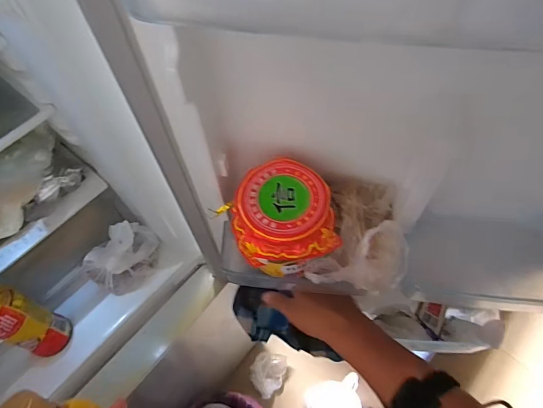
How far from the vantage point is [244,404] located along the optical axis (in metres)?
1.00

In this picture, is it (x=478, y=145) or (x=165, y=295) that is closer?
(x=478, y=145)

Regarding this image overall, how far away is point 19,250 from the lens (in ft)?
1.91

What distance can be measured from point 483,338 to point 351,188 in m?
0.34

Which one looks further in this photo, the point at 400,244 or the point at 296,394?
the point at 296,394

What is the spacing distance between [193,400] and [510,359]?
3.589 feet

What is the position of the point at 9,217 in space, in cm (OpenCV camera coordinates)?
(-39.6, 2.0, 56.9)

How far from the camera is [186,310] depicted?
0.72m

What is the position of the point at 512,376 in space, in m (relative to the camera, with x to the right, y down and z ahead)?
(0.844, 0.604, 1.317)

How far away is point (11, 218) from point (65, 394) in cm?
30.0

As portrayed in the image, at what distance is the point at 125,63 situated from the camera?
0.29 m

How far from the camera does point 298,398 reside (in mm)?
1279

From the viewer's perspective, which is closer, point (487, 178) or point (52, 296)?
point (487, 178)

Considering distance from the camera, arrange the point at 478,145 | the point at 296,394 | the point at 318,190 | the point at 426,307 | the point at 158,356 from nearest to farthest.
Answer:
the point at 318,190
the point at 478,145
the point at 426,307
the point at 158,356
the point at 296,394

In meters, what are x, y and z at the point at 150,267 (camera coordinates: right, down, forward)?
(-0.224, 0.117, 0.698)

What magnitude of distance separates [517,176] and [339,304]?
0.25 m

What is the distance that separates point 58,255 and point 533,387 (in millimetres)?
1525

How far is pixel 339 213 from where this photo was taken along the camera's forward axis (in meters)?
0.38

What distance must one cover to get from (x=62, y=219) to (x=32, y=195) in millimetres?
56

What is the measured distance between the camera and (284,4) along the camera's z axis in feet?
0.49

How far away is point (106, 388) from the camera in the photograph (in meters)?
0.67

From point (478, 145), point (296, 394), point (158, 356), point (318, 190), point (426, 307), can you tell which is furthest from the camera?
point (296, 394)

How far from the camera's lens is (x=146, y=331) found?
0.70 metres
